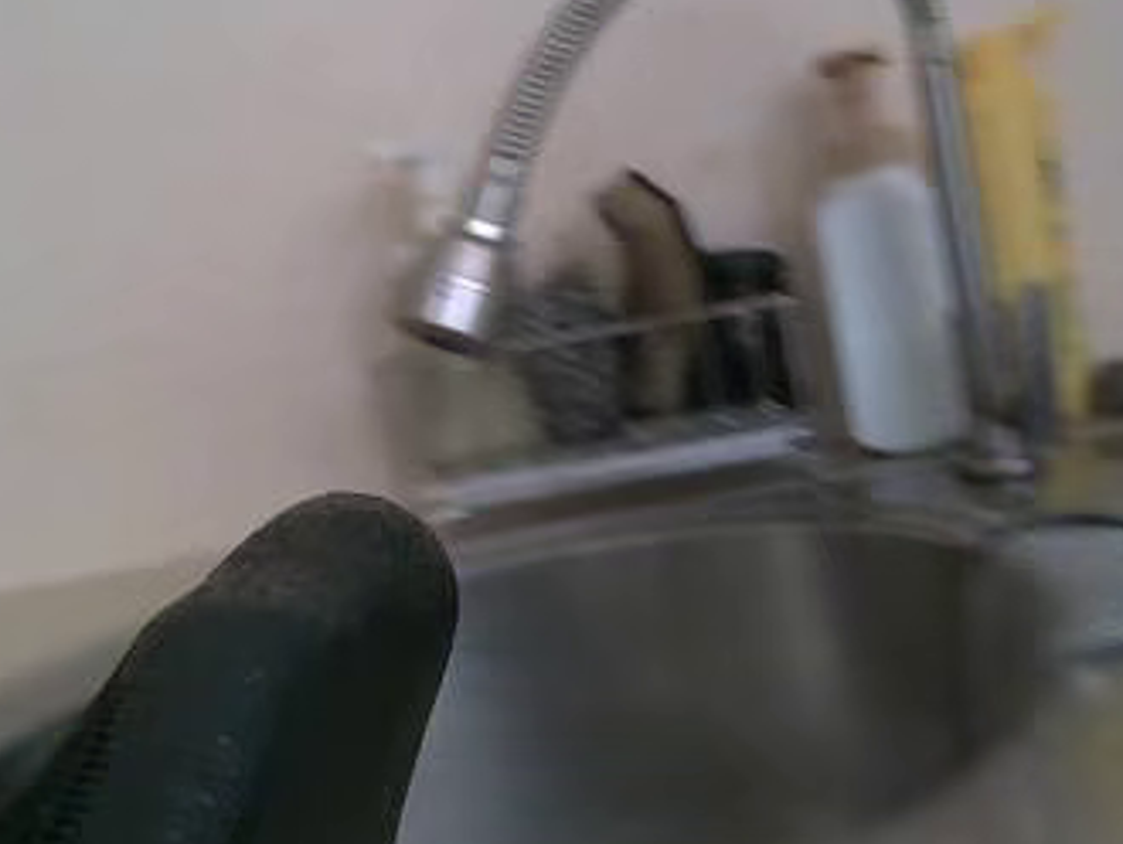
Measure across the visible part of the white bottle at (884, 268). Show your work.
Actual size ≈ 18.6 cm
Edge pixels: (853, 51), (911, 452)
Size in pixels = sqrt((911 - 853)^2 + (452 - 51)^2) = 405 px
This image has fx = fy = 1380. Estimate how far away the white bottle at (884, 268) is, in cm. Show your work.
Depth = focal length * actual size / size in pixels = 1380 * 18.6 / 405 = 63.4 cm
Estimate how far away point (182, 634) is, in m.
0.073
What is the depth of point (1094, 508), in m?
0.525
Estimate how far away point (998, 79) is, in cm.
64.0
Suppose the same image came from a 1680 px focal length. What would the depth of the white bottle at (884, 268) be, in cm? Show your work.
Depth = focal length * actual size / size in pixels = 1680 * 18.6 / 405 = 77.2 cm
